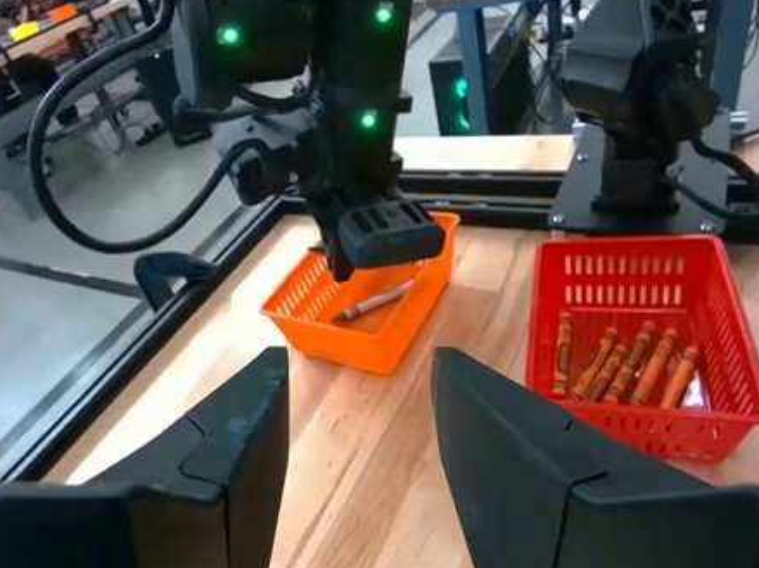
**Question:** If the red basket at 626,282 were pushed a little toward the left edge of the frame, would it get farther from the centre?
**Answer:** No.

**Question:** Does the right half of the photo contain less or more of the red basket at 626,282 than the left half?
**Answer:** More.

